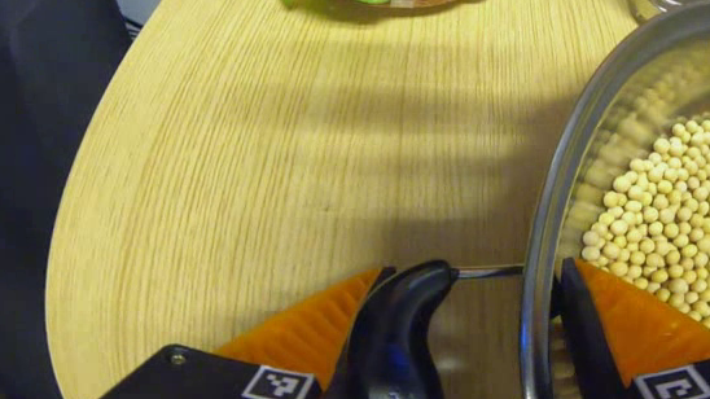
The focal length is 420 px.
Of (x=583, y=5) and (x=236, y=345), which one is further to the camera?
(x=583, y=5)

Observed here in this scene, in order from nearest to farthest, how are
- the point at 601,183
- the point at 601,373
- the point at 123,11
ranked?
the point at 601,373 → the point at 601,183 → the point at 123,11

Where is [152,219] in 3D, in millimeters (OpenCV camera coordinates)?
(-112, 19, 208)

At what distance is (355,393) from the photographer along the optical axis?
9.1 cm

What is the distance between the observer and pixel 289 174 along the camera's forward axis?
20.2cm

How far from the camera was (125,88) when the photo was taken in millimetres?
245

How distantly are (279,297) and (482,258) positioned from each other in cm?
9.3

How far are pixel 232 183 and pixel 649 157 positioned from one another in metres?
0.209

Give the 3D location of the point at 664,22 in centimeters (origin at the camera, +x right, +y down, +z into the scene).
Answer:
(11.3, -7.0, 10.6)

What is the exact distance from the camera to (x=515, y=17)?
0.675 feet

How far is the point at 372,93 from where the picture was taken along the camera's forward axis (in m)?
0.208

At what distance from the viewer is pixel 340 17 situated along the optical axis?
229 mm

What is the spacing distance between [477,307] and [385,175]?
3.15 inches

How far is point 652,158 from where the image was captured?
16.0 centimetres

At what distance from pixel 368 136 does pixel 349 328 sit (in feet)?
0.376

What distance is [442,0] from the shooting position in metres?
0.204

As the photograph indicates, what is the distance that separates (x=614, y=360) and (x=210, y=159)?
20.2cm

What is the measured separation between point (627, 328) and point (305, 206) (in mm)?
146

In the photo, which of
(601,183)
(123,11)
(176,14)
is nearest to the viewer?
(601,183)

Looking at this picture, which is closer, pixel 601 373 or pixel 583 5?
pixel 601 373

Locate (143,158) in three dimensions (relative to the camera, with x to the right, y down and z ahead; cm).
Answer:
(-12.7, -1.8, 22.2)

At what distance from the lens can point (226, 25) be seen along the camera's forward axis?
0.808 ft
